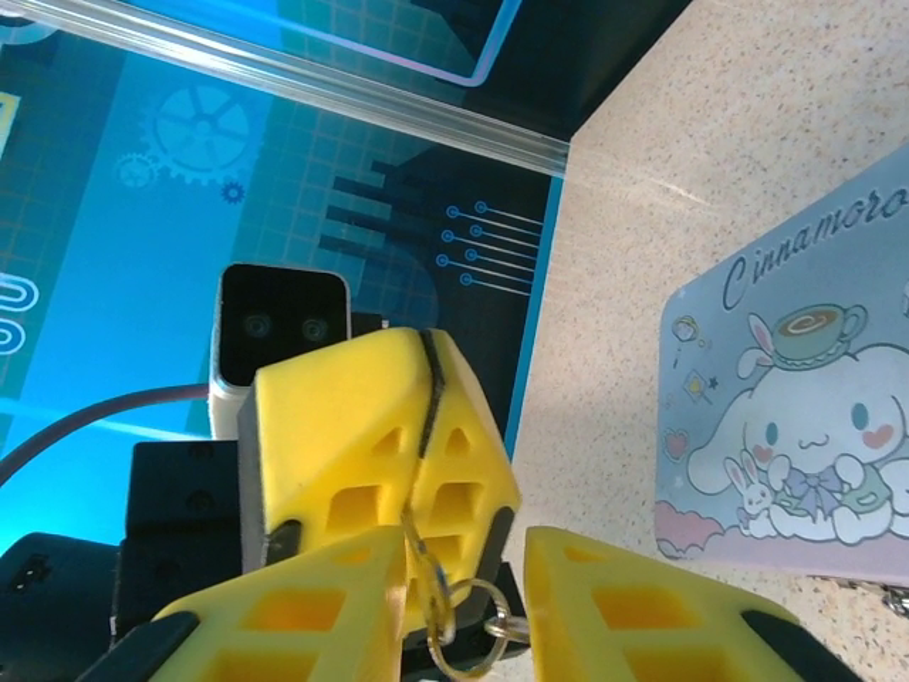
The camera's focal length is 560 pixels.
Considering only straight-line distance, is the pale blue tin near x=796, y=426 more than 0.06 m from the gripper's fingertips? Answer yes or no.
yes
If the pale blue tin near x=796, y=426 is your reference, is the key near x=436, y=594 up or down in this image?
down
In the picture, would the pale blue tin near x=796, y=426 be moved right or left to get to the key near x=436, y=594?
left
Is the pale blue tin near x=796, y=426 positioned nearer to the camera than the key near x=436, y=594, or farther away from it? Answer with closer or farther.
farther
